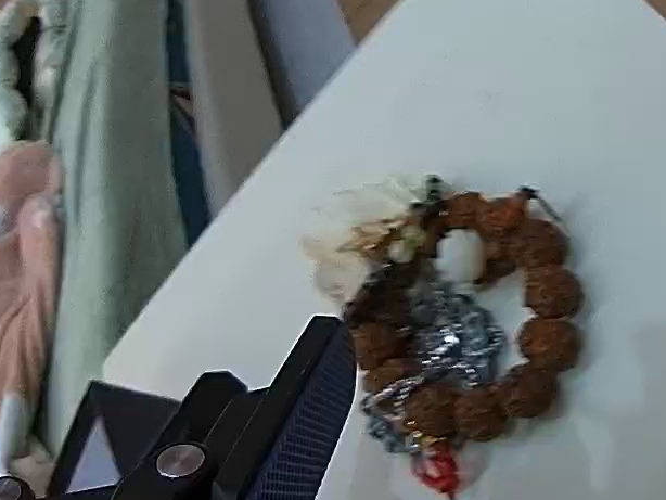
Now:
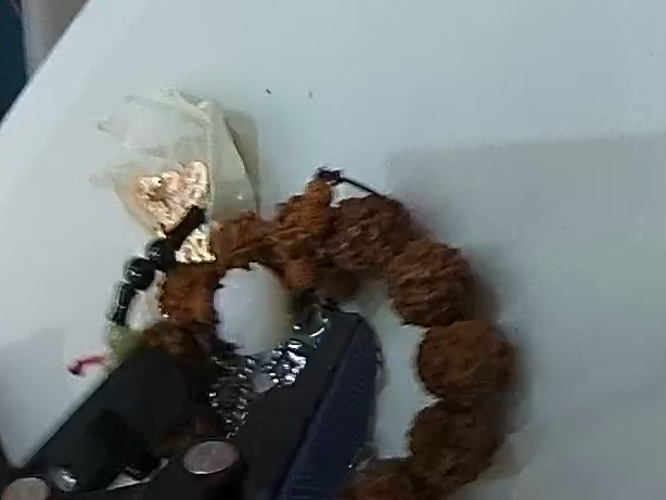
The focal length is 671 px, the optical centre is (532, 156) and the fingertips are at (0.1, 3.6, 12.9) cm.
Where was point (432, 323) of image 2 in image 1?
[538, 314]
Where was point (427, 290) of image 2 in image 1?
[541, 296]
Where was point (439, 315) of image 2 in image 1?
[543, 312]
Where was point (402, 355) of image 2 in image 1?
[514, 328]
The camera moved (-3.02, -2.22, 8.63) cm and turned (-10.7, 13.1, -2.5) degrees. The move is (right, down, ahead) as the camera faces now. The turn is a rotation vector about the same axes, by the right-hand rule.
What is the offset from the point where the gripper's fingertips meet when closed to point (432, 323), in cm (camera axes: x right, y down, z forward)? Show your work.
Same point in image 1: (538, 314)
Lens distortion: small
Without the rotation = (538, 314) rotated by (10.7, -13.1, 2.5) degrees = (379, 184)
Parallax in y = 184 − 323 = -139 px
Pixels from centre = 184 − 156 = 28 px
Depth = (focal length × move down − pixels from centre × move ahead) ÷ parallax = (671 × (-2.22) − 28 × 8.63) ÷ (-139) = (-1489.62 − 241.64) ÷ (-139) = -1731.26 ÷ (-139) = 12.5 cm
Right of the camera = (x − centre x) × depth ÷ focal length = (432 − 532) × 12.5 ÷ 671 = -1.9 cm
Down from the camera = (y − centre y) × depth ÷ focal length = (323 − 156) × 12.5 ÷ 671 = 3.1 cm
Offset = (right, down, depth) − fingertips = (-1.9, 3.1, 12.5) − (0.1, 3.6, 12.9) = (-2.0, -0.5, -0.4) cm
Would closing now pinch that exact spot? maybe
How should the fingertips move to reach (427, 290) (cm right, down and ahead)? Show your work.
Same point in image 1: (541, 296)
Lens distortion: small
Without the rotation = (541, 296) rotated by (10.7, -13.1, 2.5) degrees = (383, 167)
Parallax in y = 167 − 290 = -123 px
Pixels from centre = 167 − 156 = 11 px
Depth = (focal length × move down − pixels from centre × move ahead) ÷ parallax = (671 × (-2.22) − 11 × 8.63) ÷ (-123) = (-1489.62 − 94.93) ÷ (-123) = -1584.55 ÷ (-123) = 12.9 cm
Right of the camera = (x − centre x) × depth ÷ focal length = (427 − 532) × 12.9 ÷ 671 = -2.0 cm
Down from the camera = (y − centre y) × depth ÷ focal length = (290 − 156) × 12.9 ÷ 671 = 2.6 cm
Offset = (right, down, depth) − fingertips = (-2.0, 2.6, 12.9) − (0.1, 3.6, 12.9) = (-2.1, -1.0, 0.0) cm
Would closing now pinch that exact spot? maybe
